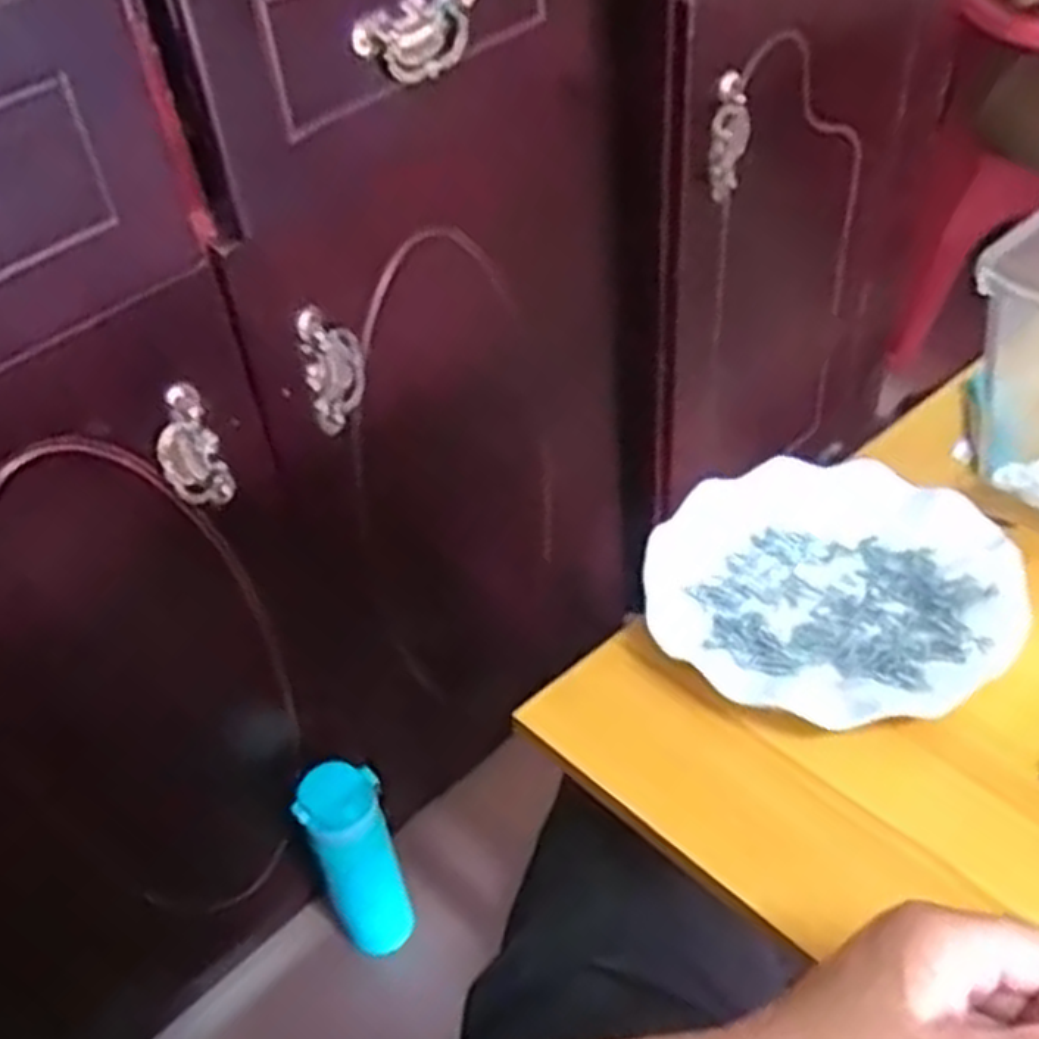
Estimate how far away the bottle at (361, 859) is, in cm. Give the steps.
Endpoints: (328, 761), (380, 957)
True size ~ 17.5 cm
Apparent size = sqrt((380 - 328)**2 + (957 - 761)**2) = 203 px
Focal length ~ 1110 px
Depth = focal length * true size / apparent size = 1110 * 17.5 / 203 = 95.7 cm
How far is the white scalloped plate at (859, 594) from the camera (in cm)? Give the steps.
Endpoints: (644, 594), (1029, 594)
True size ~ 20.3 cm
Apparent size = 1029 - 644 = 385 px
Depth = focal length * true size / apparent size = 1110 * 20.3 / 385 = 58.5 cm
